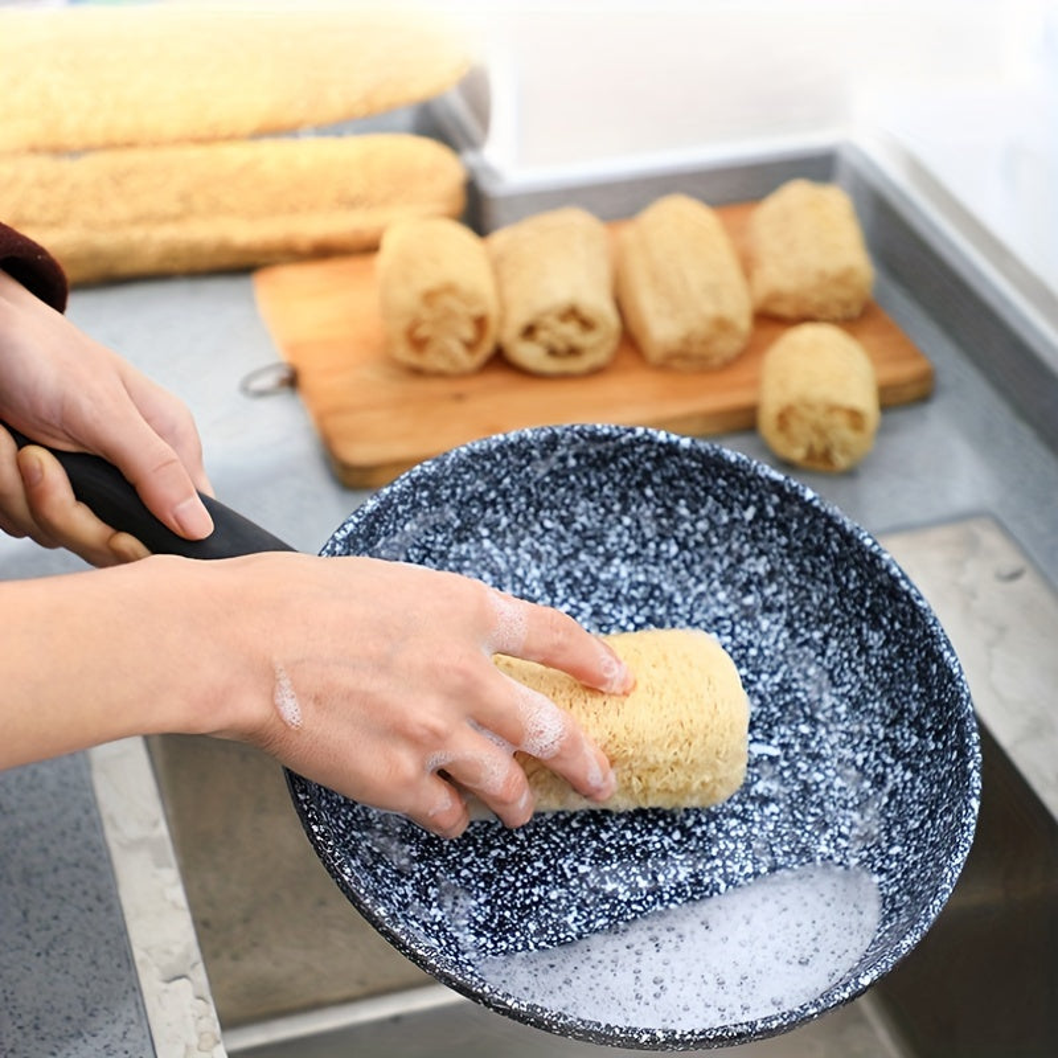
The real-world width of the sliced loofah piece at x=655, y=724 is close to 6.5 cm.
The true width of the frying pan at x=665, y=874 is 22.8 cm.
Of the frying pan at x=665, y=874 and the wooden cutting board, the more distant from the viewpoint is the wooden cutting board.
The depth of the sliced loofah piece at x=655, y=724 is 80.2 cm.
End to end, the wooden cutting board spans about 31.5 cm.
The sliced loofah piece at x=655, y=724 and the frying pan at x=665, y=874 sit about 5.8 cm from each other.
